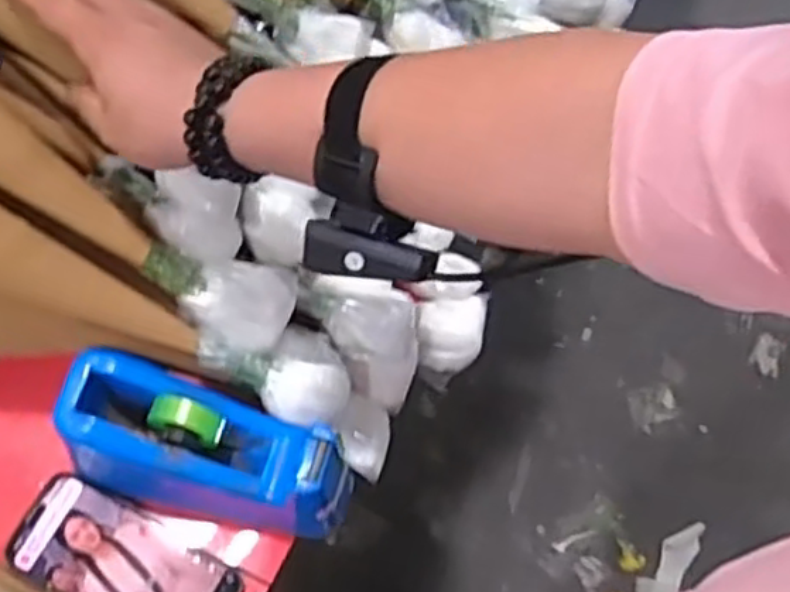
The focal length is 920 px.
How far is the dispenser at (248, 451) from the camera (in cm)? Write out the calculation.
Edges: (55, 400), (346, 511)
True size: about 21.9 cm
Size in the image = sqrt((346 - 55)^2 + (511 - 400)^2) = 311 px
Depth = focal length * true size / size in the image = 920 * 21.9 / 311 = 64.8 cm
